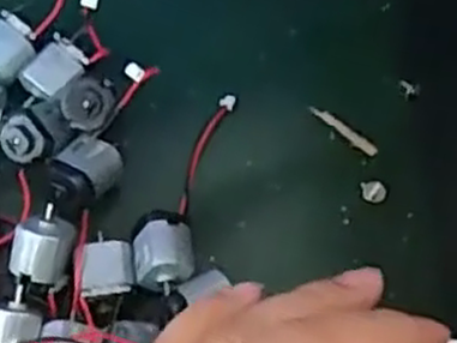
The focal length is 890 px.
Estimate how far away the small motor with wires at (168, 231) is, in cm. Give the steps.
Edges: (220, 98), (174, 292)
Real size ≈ 6.6 cm
Size in the image = √((220 - 174)² + (292 - 98)²) = 199 px
Depth = focal length · real size / size in the image = 890 · 6.6 / 199 = 29.5 cm
